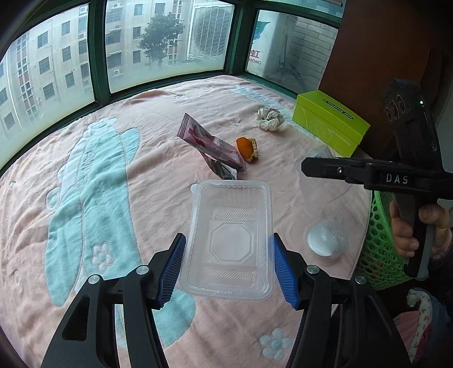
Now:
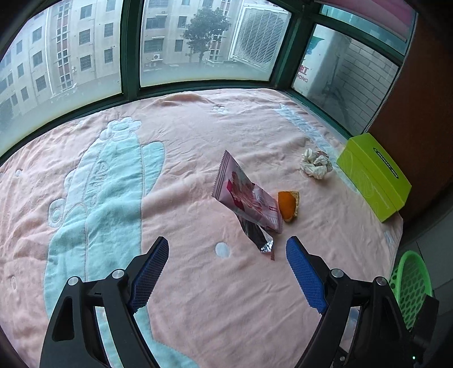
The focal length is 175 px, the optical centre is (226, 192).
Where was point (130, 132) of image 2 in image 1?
[108, 127]
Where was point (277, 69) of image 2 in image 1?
[229, 57]
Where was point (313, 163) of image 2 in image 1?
[266, 119]
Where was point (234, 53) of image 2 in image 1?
[190, 51]
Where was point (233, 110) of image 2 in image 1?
[193, 96]
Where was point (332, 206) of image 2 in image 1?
[292, 149]
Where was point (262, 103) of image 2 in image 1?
[218, 87]
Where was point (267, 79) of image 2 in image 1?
[221, 68]
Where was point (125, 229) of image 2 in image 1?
[114, 191]
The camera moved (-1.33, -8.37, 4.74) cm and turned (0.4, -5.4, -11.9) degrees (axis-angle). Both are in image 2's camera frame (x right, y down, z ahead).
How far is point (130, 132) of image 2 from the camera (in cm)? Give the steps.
Same point in image 1: (108, 127)
Lens distortion: too large to triangulate
Depth ≈ 31.4 cm
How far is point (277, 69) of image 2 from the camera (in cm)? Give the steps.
Same point in image 1: (229, 57)
Lens distortion: too large to triangulate
Depth ≈ 60.3 cm
